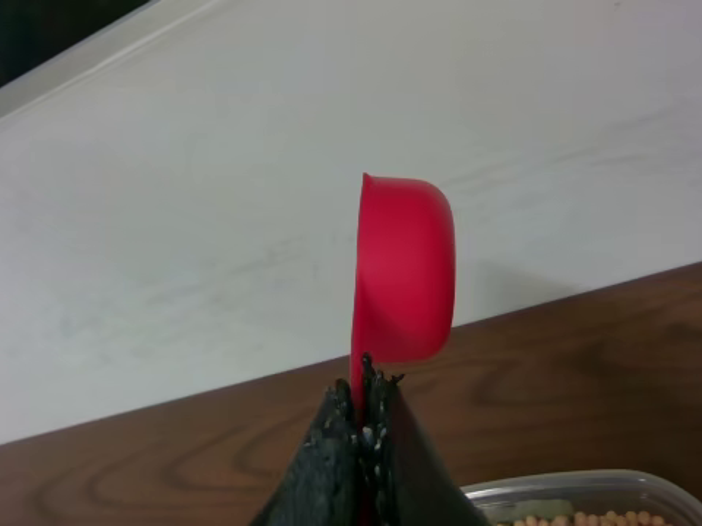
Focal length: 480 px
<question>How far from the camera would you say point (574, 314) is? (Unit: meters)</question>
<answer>0.442 m</answer>
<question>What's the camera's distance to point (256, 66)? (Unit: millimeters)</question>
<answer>376 mm</answer>
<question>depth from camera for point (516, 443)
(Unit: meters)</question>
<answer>0.365 m</answer>
